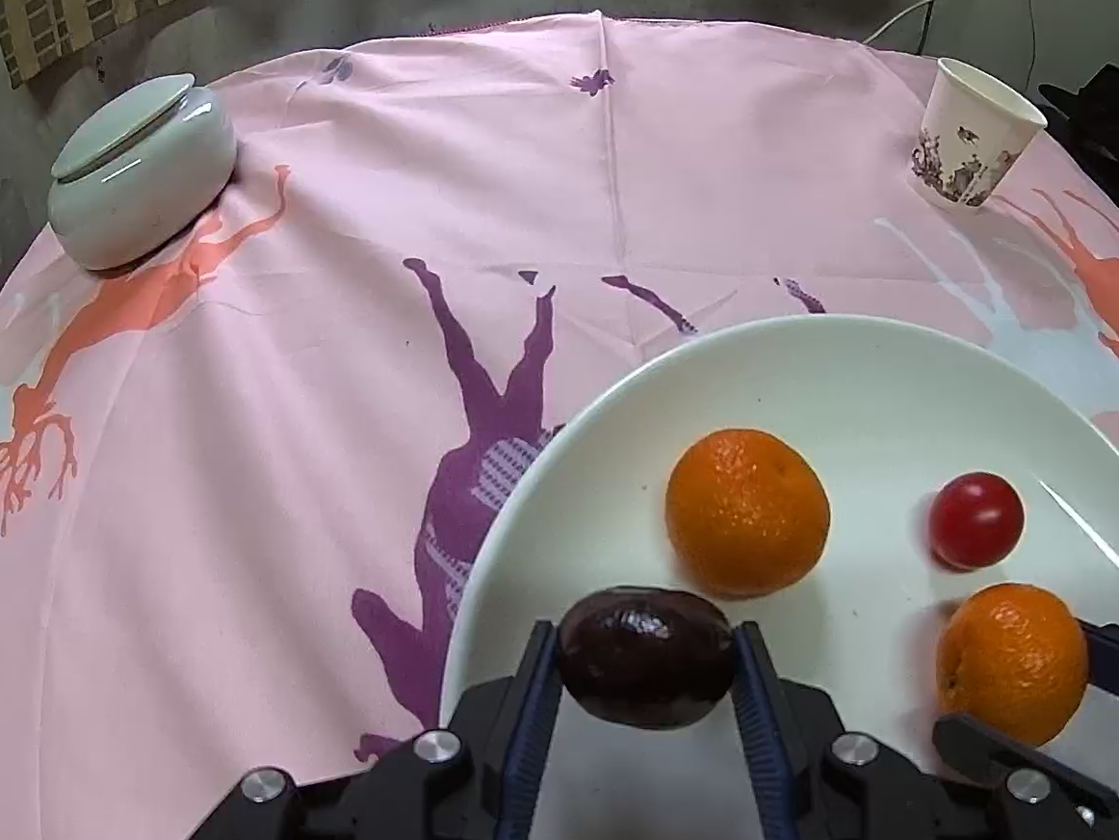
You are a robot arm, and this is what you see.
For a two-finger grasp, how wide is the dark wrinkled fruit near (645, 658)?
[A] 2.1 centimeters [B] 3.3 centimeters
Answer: [B]
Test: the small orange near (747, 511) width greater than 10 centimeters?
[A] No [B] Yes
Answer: [A]
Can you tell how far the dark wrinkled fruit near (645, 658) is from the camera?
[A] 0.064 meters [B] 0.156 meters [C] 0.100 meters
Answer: [C]
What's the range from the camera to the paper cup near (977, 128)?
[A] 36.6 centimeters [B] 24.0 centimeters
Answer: [B]
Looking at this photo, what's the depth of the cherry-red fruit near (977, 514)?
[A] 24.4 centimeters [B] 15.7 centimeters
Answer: [B]
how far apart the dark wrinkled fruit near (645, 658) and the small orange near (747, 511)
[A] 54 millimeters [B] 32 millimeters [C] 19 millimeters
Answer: [A]
